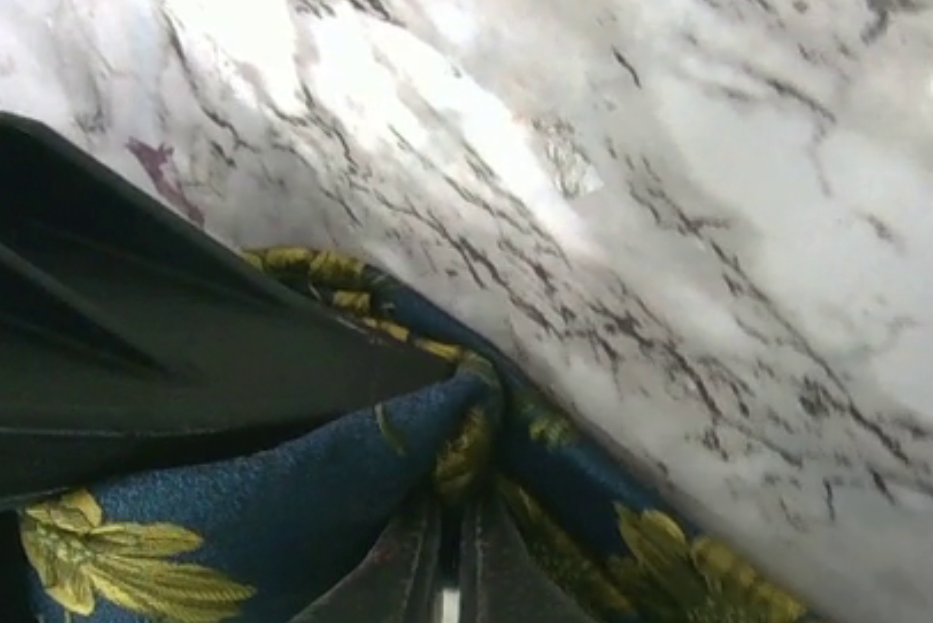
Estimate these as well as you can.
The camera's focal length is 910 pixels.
the fabric at (182, 562) left-right relation to gripper = left
